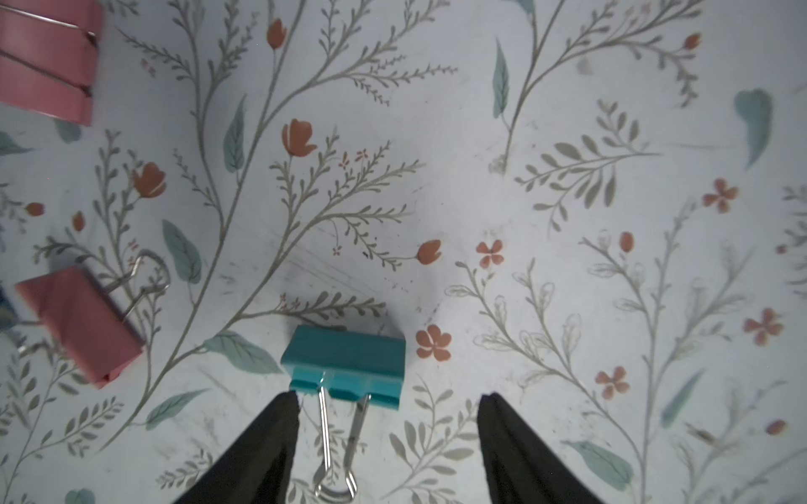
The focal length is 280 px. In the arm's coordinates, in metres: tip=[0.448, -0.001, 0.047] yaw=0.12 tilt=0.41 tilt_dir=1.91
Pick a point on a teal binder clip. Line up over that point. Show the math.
Teal binder clip: pixel (345, 362)
Where the gripper would land: (397, 377)
Gap right in the picture ≈ -0.022 m
Gap up in the picture ≈ 0.005 m
Picture right, in the arm's axes = (cos(yaw), sin(yaw)) = (cos(0.12), sin(0.12)) = (0.993, 0.120)
Picture up, in the arm's axes = (-sin(yaw), cos(yaw)) = (-0.120, 0.993)
Move = gap right × picture right + gap up × picture up = -0.022 × (0.993, 0.120) + 0.005 × (-0.120, 0.993) = (-0.022, 0.002) m
New position = tip + move = (0.448, -0.001) + (-0.022, 0.002) = (0.426, 0.001) m
Length of the move = √((-0.022)² + 0.002²) = 0.022 m
Already lined up (within 0.02 m)? 0.022 ≥ 0.02, so no
